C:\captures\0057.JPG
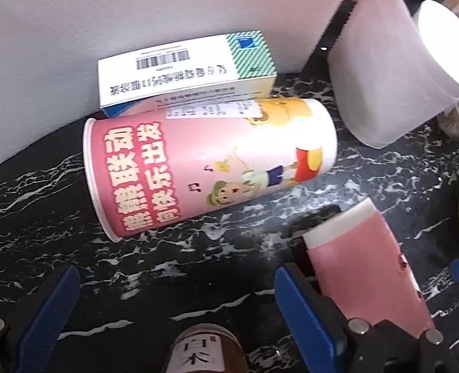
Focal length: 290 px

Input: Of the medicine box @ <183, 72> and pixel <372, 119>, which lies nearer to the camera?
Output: the medicine box @ <183, 72>
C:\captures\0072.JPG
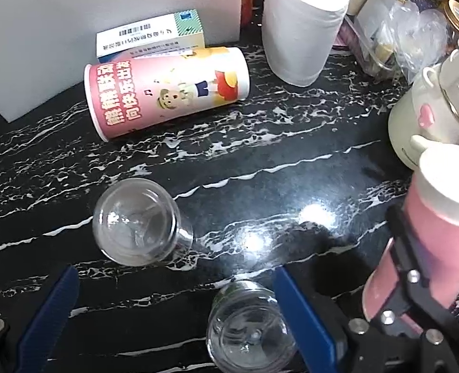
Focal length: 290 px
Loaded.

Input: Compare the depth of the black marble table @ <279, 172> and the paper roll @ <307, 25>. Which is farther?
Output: the black marble table
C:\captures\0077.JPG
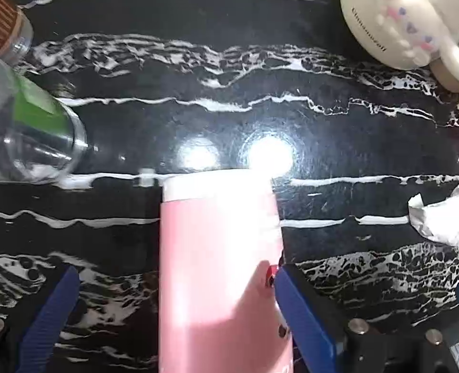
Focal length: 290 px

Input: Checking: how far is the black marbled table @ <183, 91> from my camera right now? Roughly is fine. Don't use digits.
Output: twenty centimetres
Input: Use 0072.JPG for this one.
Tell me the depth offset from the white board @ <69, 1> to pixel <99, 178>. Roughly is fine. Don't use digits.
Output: ten centimetres
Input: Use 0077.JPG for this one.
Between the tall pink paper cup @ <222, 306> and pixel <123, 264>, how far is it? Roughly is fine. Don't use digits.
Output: nine centimetres
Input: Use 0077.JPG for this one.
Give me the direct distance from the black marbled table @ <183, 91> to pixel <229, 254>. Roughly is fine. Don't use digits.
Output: twelve centimetres
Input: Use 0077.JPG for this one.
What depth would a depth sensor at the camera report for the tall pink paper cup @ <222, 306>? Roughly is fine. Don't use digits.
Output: thirteen centimetres
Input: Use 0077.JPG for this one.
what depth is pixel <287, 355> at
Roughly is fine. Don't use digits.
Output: fourteen centimetres
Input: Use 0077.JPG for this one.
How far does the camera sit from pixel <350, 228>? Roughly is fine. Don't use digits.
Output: twenty-two centimetres
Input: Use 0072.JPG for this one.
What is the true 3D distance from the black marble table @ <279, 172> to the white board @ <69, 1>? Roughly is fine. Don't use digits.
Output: thirty centimetres
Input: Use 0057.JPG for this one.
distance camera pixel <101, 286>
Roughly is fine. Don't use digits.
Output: twenty-three centimetres
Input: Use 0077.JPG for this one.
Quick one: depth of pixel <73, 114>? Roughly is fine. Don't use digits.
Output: eighteen centimetres
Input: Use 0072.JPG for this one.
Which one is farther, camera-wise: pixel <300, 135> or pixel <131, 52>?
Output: pixel <300, 135>
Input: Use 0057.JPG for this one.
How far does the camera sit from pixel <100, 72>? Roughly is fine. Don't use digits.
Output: eighteen centimetres
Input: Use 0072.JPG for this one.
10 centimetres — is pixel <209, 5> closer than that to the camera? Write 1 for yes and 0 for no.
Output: 0
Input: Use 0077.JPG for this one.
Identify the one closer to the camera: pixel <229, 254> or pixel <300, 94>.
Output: pixel <229, 254>
